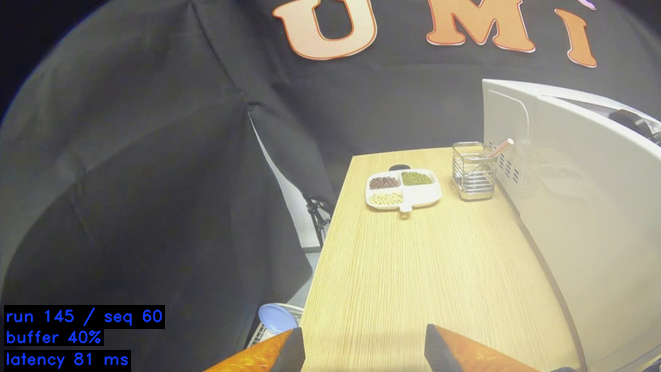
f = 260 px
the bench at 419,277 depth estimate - 0.330 m
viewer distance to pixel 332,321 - 0.289 m
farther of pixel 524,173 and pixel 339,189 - pixel 339,189
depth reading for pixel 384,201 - 0.515 m
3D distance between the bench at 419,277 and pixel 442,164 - 0.433 m
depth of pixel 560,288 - 0.215 m
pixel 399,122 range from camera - 0.791 m
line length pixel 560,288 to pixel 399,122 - 0.704 m
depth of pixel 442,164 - 0.653 m
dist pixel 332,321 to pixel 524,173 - 0.418 m
